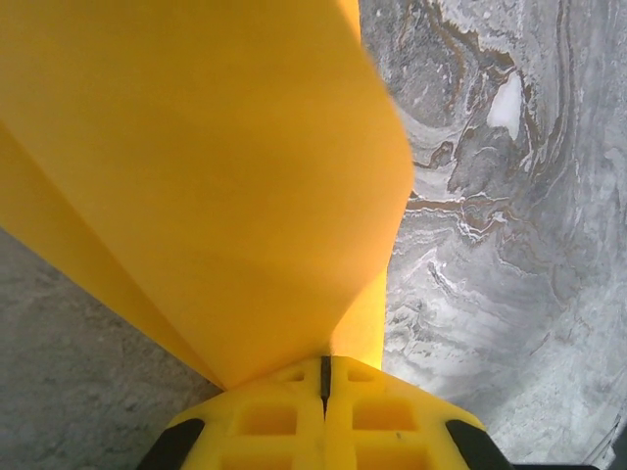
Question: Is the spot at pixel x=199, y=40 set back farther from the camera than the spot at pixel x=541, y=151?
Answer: No.

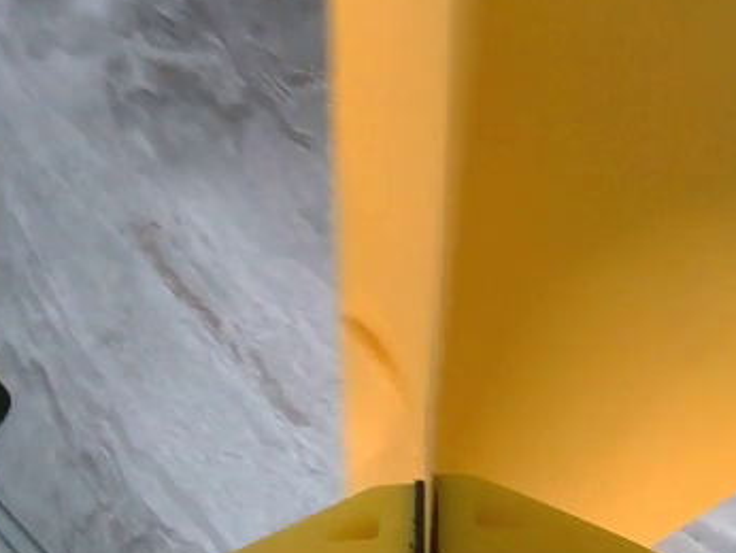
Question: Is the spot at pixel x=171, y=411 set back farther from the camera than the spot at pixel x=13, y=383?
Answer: No.

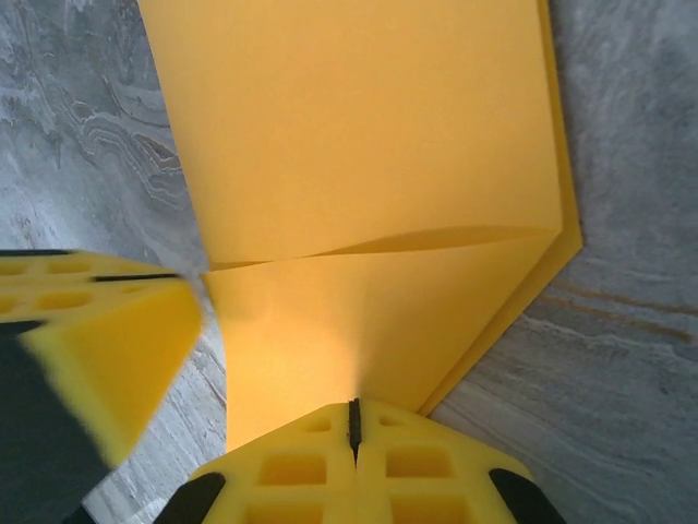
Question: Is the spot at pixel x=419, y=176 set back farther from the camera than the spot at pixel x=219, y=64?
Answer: No.

